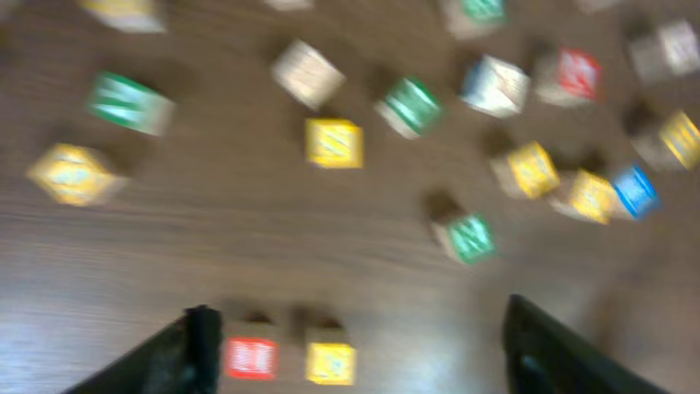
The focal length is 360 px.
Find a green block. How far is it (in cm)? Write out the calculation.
Pixel: (467, 230)
Opposite edges: (462, 218), (479, 257)
Apparent size = sqrt((479 - 462)^2 + (257 - 218)^2) = 43 px
Real size ≈ 3.5 cm
Depth = focal length * real size / apparent size = 360 * 3.5 / 43 = 29.3 cm
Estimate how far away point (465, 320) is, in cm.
31.7
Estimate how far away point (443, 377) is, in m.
0.318
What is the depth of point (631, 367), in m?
0.346
